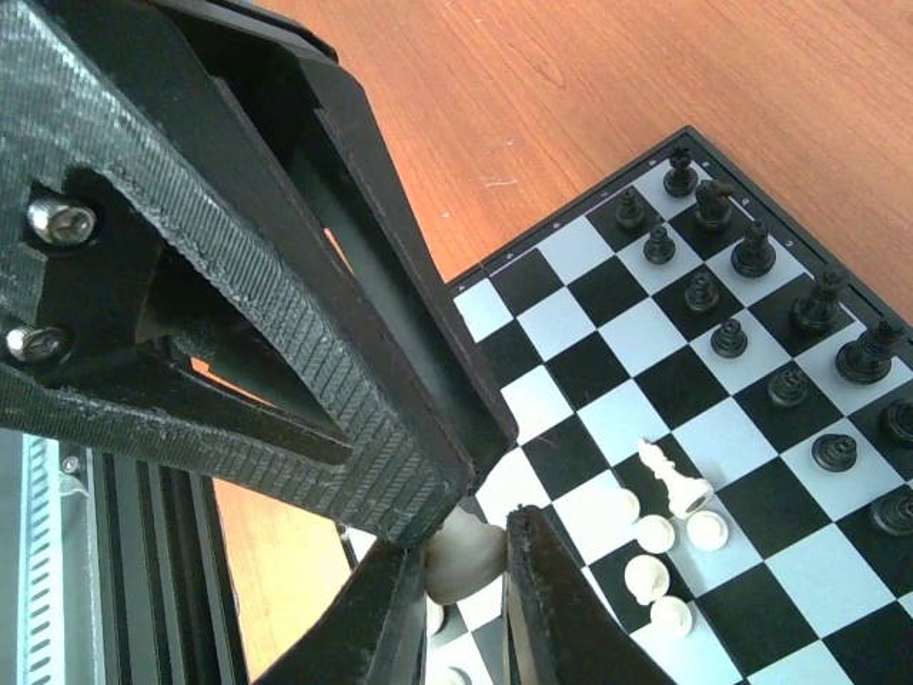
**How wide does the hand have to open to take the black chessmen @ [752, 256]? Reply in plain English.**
Around 1.9 cm across.

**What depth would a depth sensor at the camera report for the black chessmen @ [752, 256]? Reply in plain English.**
About 26.3 cm from the camera.

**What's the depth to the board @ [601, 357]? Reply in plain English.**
It's about 28.3 cm away.

